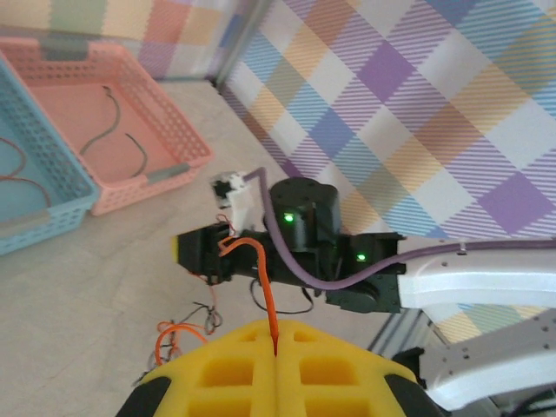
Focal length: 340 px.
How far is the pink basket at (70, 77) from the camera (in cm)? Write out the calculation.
Physical span ≈ 29.4 cm
Edge pixels: (70, 42), (158, 193)
Apparent span = √((158 - 70)² + (193 - 42)²) = 175 px
Depth = focal length · physical span / apparent span = 340 · 29.4 / 175 = 57.1 cm
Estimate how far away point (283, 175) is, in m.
0.80
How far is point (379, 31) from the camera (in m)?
0.67
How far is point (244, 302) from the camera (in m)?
0.54
